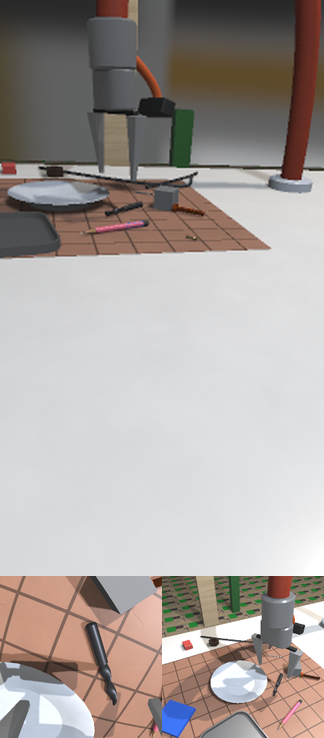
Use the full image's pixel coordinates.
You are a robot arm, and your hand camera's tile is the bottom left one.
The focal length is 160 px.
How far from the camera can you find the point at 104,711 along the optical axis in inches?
6.82

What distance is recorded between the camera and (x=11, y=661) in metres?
0.150

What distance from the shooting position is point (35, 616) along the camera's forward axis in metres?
0.134

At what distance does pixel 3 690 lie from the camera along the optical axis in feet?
0.518

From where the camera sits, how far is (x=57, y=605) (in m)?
0.131
